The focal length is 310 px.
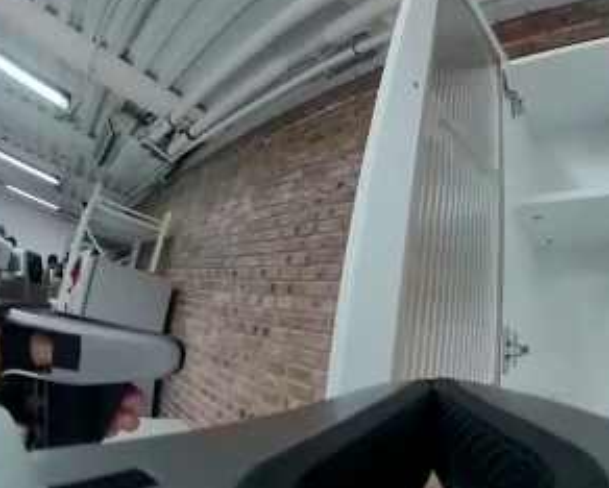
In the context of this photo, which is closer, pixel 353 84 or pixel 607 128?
pixel 607 128

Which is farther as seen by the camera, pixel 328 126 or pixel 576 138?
pixel 328 126

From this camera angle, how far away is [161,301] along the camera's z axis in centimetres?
211.7

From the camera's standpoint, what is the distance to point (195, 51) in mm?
2142

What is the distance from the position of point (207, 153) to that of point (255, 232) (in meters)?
1.498

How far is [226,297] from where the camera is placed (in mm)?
1675

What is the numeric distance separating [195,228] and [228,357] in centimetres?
114.0

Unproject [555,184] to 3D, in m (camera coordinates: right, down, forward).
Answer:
(0.525, -0.131, 0.520)

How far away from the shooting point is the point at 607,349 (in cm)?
34.9

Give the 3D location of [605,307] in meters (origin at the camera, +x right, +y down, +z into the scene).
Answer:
(0.501, 0.124, 0.370)

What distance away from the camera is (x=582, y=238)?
0.404 m

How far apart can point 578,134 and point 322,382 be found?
103.0 cm

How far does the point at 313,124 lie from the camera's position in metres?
1.590

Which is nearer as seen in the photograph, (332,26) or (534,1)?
(534,1)

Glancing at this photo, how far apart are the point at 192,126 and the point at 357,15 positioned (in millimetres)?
1584

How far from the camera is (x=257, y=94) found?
180.3 cm

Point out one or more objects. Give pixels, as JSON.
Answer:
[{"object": "door", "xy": [445, 203]}]

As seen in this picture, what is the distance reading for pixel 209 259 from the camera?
1984 millimetres
